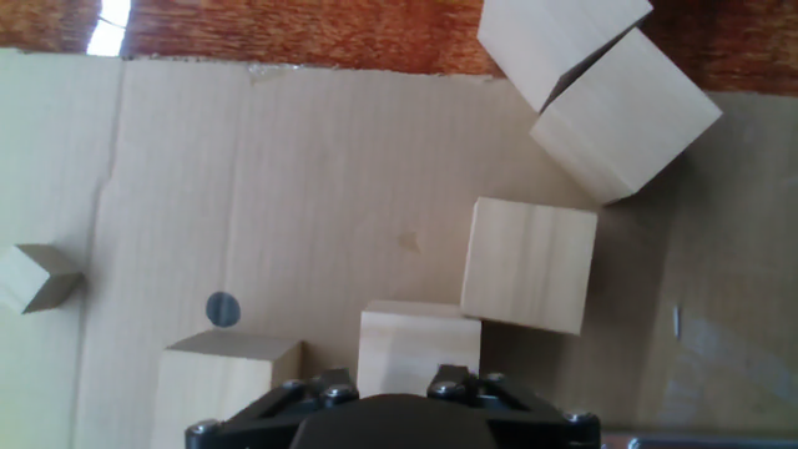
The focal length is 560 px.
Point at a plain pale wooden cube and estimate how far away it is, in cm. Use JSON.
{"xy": [530, 247], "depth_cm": 27.9}
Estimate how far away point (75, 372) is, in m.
0.358
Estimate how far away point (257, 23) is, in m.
0.362
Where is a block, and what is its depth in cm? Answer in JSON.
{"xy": [632, 112], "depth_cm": 27.9}
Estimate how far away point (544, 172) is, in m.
0.340
